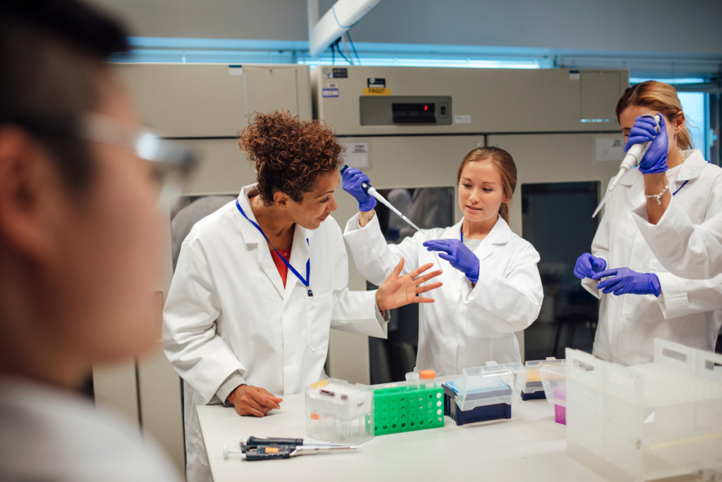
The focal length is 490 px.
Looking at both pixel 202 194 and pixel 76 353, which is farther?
pixel 202 194

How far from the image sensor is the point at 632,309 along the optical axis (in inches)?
67.1

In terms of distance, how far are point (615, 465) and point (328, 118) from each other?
5.64 feet

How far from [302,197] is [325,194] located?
0.24 ft

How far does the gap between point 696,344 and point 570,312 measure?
36.5 inches

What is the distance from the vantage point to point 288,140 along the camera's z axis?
1442 mm

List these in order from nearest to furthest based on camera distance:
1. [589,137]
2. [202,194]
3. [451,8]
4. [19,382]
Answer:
[19,382] → [202,194] → [589,137] → [451,8]

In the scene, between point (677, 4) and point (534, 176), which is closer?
point (534, 176)

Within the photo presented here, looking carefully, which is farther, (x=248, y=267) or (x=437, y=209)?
(x=437, y=209)

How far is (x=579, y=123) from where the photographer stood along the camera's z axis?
8.13ft

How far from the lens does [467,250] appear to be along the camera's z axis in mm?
1603

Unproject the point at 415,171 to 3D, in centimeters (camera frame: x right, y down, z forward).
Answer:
(26, -33, 229)

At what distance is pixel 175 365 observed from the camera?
1.40 metres

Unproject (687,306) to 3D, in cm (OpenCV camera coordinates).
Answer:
(104, 21, 154)

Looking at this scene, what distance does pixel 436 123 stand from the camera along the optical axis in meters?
2.30

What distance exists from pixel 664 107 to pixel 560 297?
3.99 feet

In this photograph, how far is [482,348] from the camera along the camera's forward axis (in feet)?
5.69

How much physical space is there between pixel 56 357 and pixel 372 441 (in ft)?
2.99

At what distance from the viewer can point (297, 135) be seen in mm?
1450

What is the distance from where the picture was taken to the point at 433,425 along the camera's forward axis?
1.19 m

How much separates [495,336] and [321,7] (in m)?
2.27

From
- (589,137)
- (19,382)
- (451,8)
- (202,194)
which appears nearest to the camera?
(19,382)

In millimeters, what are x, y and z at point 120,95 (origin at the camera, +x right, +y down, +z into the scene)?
(-171, -103, 344)
